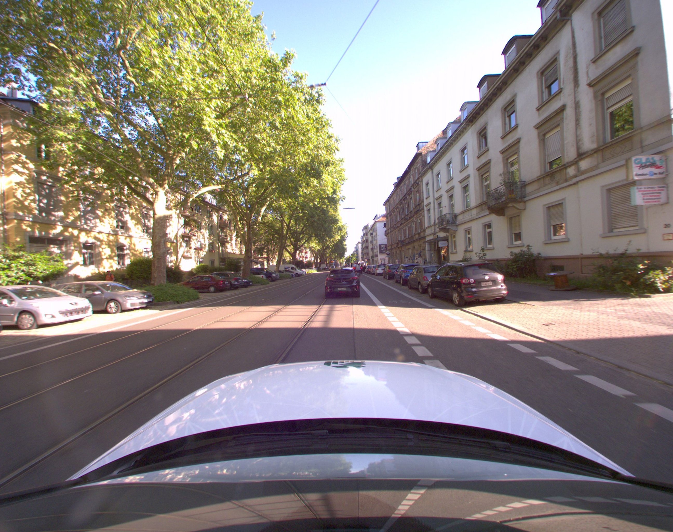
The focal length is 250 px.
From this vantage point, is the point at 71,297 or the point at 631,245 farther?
the point at 71,297

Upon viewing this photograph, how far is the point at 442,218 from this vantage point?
23927 millimetres

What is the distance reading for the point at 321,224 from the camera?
4082 cm

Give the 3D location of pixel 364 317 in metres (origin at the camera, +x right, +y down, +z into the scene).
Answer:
(0.69, 1.56, 7.56)

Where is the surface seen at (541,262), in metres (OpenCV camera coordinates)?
(10.63, -0.11, 13.39)

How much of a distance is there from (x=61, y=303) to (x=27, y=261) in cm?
968

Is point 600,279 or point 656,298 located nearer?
point 656,298

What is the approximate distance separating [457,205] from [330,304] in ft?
59.7

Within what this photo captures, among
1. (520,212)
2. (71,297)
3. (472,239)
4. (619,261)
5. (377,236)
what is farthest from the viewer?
(377,236)

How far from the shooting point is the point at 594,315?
6239 mm

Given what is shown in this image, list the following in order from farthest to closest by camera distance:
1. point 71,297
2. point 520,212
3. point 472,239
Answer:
point 472,239
point 520,212
point 71,297

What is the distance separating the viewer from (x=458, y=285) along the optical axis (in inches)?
357

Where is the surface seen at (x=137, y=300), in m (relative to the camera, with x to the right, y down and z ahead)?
(-9.48, 1.67, 11.71)

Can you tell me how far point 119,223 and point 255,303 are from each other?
74.5 feet

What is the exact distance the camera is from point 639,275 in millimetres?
8407

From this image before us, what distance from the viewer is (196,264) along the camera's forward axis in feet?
121

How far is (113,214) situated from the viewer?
23.9m

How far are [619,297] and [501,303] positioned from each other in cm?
334

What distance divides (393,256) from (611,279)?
45.5 meters

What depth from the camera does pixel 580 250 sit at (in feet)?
36.8

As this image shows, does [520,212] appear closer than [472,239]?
Yes

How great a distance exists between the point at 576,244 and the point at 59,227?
106 ft

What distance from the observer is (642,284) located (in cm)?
857
